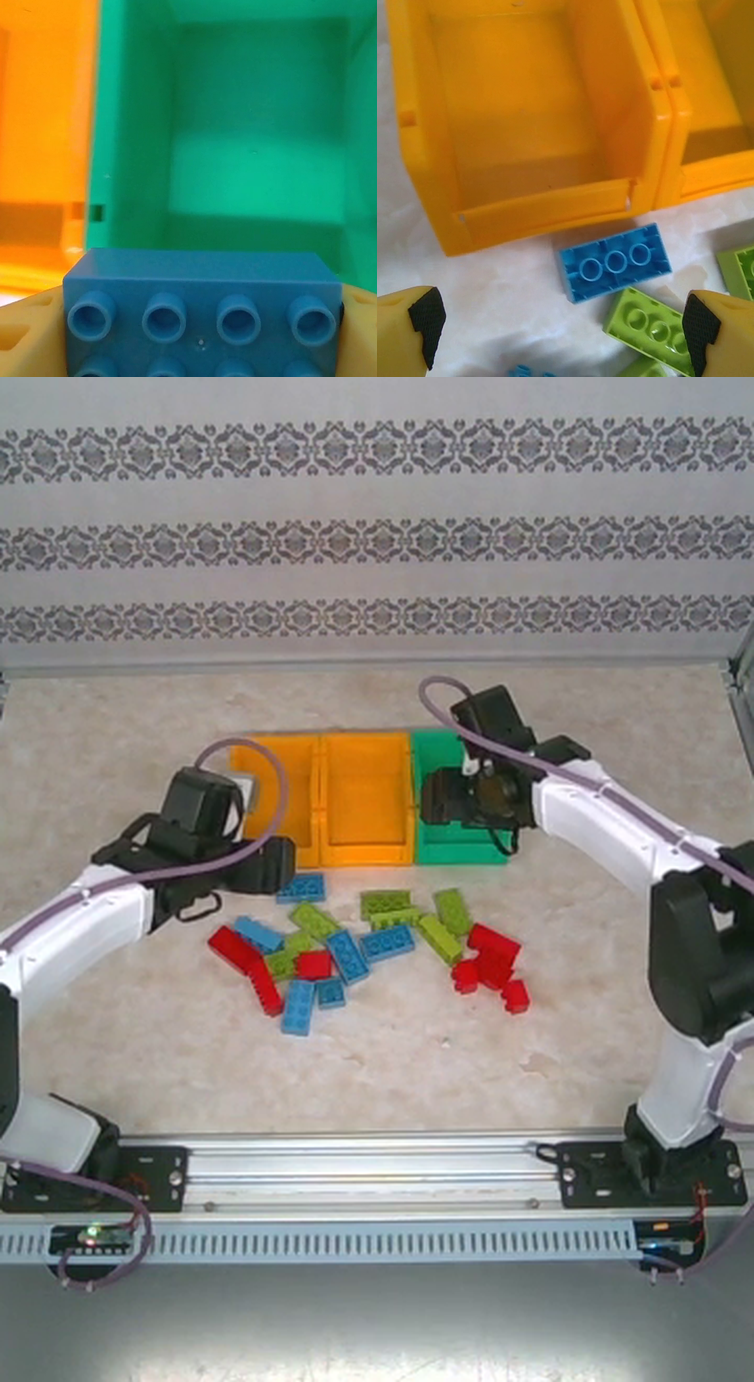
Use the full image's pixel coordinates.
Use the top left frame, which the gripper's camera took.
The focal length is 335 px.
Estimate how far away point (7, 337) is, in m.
0.065
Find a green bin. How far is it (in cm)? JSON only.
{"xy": [259, 165], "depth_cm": 19.3}
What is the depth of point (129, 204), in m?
0.148
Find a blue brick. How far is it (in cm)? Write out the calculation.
Location: (200, 288)
Edge pixels: (65, 313), (342, 313)
Apparent size = 342 - 65 = 277 px
True size ≈ 5.9 cm
Distance from the camera = focal length · true size / apparent size = 335 · 5.9 / 277 = 7.1 cm
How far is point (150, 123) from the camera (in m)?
0.170
